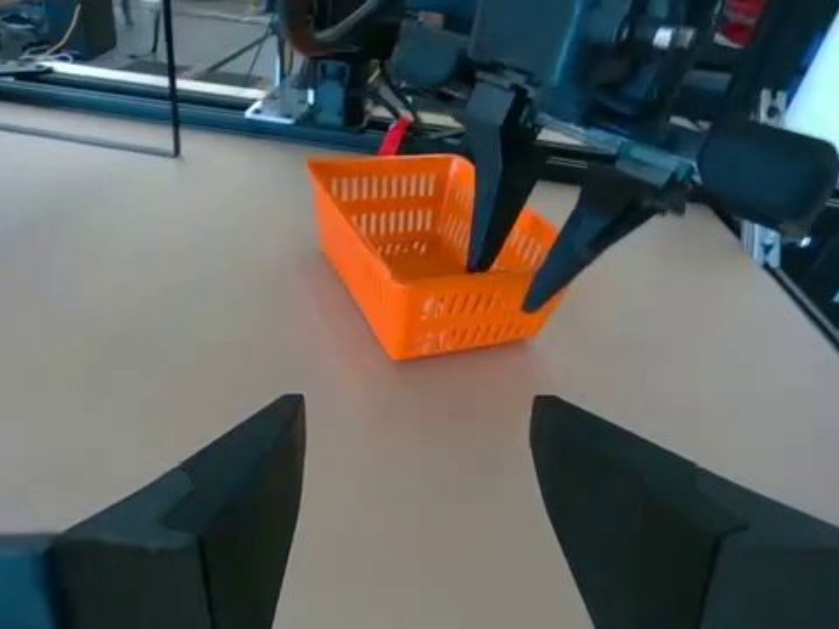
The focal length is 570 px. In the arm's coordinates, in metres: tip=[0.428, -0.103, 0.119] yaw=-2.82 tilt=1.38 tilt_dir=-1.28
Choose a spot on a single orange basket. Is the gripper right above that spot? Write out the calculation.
Single orange basket: pixel (429, 259)
Spot straight below the gripper: below the picture
Gap right in the picture ≈ 0.050 m
Gap up in the picture ≈ 0.299 m
Picture right, in the arm's axes = (cos(yaw), sin(yaw)) = (cos(-2.82), sin(-2.82)) = (-0.949, -0.316)
Picture up, in the arm's axes = (-sin(yaw), cos(yaw)) = (0.316, -0.949)
Move = gap right * picture right + gap up * picture up = 0.050 * (-0.949, -0.316) + 0.299 * (0.316, -0.949) = (0.047, -0.300) m
New position = tip + move = (0.428, -0.103) + (0.047, -0.300) = (0.475, -0.403) m
Distance to move = sqrt(0.047^2 + (-0.300)^2) = 0.304 m
Lined up (within 0.02 m)? 0.304 >= 0.02, so no
